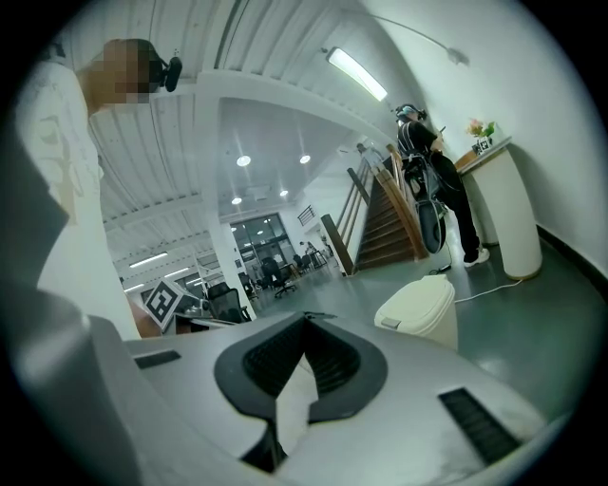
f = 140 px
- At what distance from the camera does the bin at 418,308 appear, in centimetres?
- 35.1 centimetres from the camera.
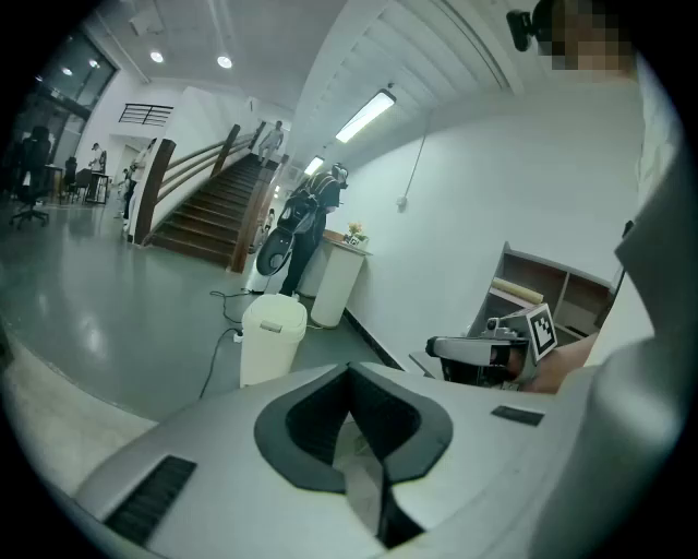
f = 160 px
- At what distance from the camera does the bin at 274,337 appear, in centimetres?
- 48.9 centimetres from the camera.
